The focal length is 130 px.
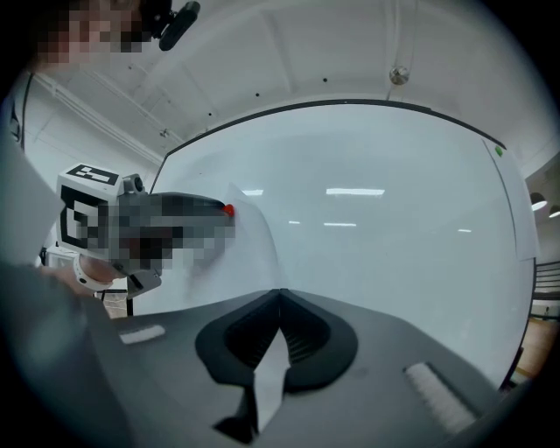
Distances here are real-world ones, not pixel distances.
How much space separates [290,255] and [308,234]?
34 millimetres

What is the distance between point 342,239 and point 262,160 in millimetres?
183

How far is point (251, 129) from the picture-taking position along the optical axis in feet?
0.858

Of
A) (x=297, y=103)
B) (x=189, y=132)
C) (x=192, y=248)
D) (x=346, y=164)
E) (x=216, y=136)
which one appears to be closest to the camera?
(x=346, y=164)

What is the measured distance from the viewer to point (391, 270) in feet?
0.395

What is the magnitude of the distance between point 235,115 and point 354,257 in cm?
284.8

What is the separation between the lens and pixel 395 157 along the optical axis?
151 millimetres

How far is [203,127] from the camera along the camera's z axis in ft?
7.023

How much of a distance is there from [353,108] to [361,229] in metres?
0.252

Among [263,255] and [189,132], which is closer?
[263,255]

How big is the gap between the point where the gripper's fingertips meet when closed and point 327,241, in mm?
84

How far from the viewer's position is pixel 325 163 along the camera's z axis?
182 mm

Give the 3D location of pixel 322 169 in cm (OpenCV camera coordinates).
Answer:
(6.1, -7.9, 18.1)

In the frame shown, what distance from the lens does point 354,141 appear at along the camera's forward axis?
178 mm

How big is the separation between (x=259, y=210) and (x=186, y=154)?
359mm

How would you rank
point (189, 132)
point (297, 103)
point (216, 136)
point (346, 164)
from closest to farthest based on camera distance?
point (346, 164), point (297, 103), point (216, 136), point (189, 132)

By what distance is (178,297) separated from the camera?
19.6cm

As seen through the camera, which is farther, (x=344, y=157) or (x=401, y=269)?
(x=344, y=157)

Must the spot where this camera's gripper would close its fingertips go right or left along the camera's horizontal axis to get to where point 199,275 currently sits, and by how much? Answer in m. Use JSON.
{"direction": "left", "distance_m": 0.127}

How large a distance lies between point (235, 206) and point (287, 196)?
8.6 centimetres

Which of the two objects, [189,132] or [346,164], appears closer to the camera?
[346,164]

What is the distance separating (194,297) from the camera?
18.4 cm

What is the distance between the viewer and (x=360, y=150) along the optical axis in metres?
0.171

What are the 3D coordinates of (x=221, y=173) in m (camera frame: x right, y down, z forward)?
(-0.118, -0.101, 0.244)

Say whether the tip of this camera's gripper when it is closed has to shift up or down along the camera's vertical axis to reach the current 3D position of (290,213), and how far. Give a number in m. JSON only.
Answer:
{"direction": "up", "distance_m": 0.066}

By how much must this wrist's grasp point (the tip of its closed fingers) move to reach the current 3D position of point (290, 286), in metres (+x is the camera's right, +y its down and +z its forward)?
(0.018, 0.022, 0.042)

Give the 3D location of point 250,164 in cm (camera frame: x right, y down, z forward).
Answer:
(-5.4, -10.7, 22.6)
